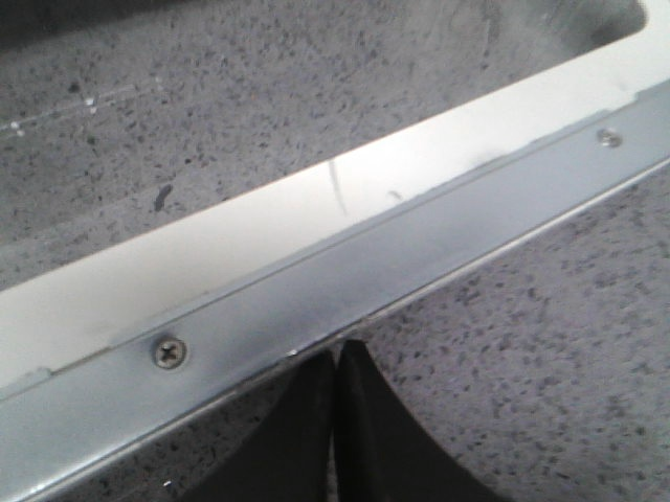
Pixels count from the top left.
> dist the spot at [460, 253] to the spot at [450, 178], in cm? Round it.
2 centimeters.
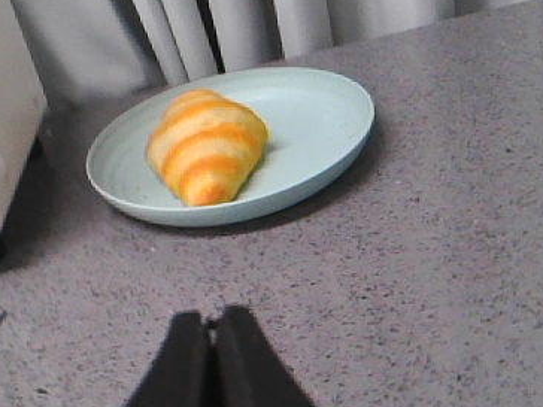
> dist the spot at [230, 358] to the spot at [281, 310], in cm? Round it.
27 centimeters.
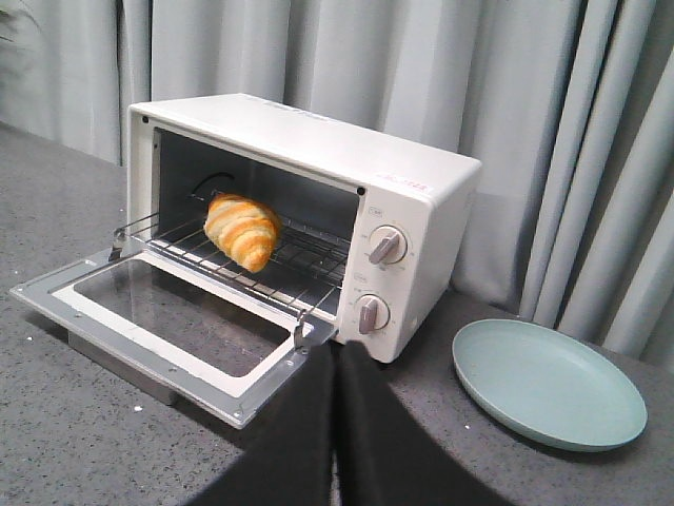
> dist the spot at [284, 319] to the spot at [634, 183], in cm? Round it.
45 centimeters.
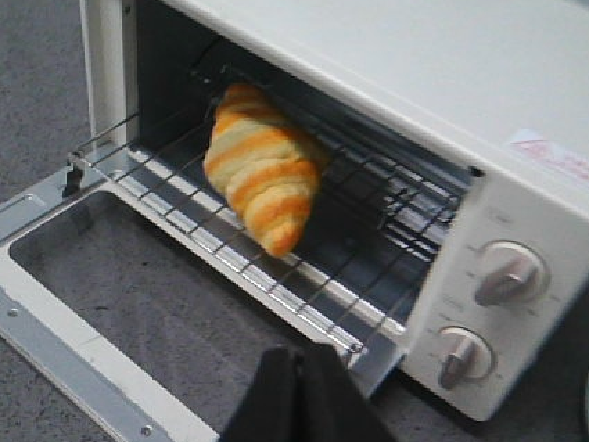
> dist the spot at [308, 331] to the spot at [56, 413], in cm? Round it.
16 centimeters.
